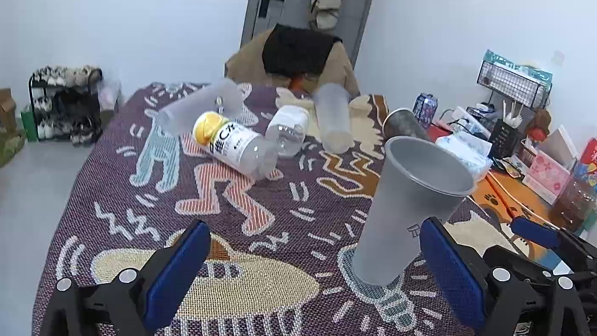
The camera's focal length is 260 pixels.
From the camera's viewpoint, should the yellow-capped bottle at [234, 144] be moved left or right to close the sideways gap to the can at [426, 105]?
right
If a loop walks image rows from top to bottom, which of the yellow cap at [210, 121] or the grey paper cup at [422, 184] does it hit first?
the yellow cap
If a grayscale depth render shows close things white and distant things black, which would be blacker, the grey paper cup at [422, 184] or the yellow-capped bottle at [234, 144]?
the yellow-capped bottle
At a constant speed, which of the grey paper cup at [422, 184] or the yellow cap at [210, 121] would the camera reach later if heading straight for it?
the yellow cap
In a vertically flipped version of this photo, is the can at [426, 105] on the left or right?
right
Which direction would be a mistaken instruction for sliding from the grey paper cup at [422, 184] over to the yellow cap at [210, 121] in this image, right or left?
right
